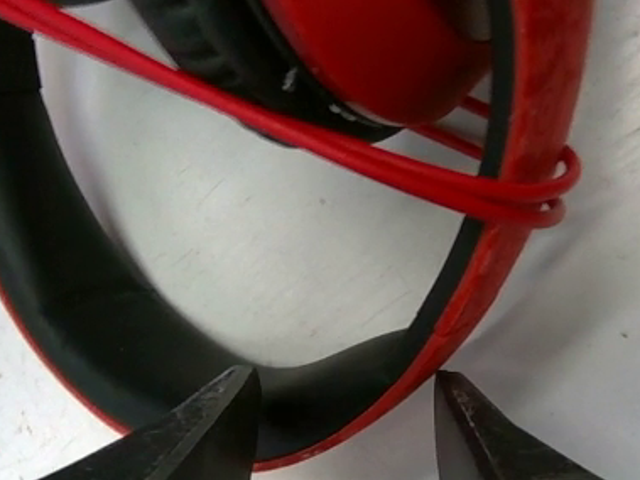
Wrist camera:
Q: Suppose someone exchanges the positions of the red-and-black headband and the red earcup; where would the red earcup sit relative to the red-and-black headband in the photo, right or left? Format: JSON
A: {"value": "left"}
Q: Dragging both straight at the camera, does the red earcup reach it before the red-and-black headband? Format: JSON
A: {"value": "yes"}
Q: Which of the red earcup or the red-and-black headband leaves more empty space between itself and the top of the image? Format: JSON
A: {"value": "the red-and-black headband"}
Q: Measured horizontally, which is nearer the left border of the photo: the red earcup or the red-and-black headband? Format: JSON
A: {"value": "the red-and-black headband"}
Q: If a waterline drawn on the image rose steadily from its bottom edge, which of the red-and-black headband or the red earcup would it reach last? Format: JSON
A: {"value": "the red earcup"}
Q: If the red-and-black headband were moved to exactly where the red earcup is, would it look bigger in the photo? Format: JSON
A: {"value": "yes"}
